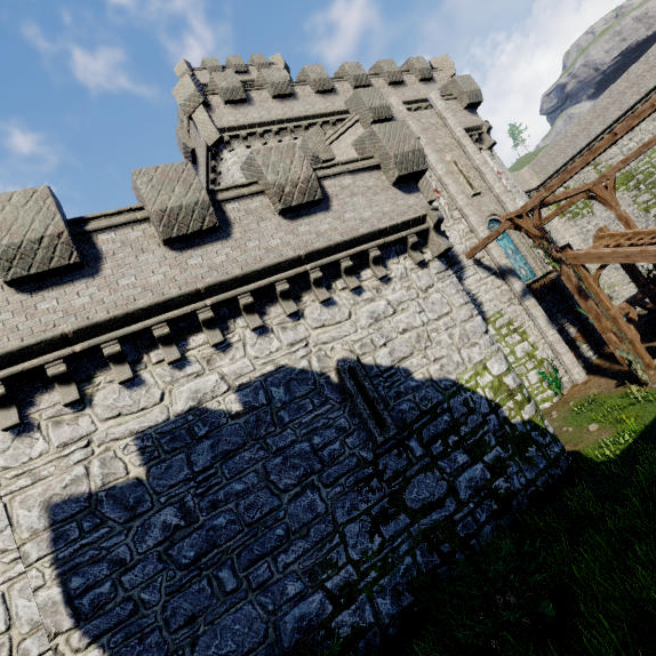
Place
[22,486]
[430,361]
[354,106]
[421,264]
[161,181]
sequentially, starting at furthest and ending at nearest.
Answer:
[354,106] → [421,264] → [430,361] → [161,181] → [22,486]

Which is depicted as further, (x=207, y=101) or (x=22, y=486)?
(x=207, y=101)

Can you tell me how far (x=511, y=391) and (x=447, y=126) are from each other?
653 inches

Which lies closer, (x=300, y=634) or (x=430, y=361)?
(x=300, y=634)

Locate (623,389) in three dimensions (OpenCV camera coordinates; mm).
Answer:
(11031, 2281, 13671)

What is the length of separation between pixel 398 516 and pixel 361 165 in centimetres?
975

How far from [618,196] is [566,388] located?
29.2m

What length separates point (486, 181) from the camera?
19.9 metres

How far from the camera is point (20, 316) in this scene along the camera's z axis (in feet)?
23.4

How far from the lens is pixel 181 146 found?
22805mm

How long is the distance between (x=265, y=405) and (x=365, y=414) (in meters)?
2.42

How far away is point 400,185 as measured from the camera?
38.2ft

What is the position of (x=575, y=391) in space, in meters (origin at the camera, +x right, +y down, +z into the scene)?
(10.93, 2.80, 16.18)

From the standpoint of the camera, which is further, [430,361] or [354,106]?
[354,106]

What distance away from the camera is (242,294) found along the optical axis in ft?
28.9

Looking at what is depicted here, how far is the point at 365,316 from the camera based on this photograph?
10.1 meters

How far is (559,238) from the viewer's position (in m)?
39.4

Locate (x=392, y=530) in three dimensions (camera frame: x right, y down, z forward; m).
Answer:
(1.46, 4.60, 8.30)

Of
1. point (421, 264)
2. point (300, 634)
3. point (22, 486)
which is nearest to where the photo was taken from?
point (22, 486)

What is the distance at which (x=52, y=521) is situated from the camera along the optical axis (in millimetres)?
6580

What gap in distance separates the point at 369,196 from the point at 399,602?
408 inches

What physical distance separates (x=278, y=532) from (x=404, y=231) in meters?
8.67

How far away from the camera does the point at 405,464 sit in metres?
8.93
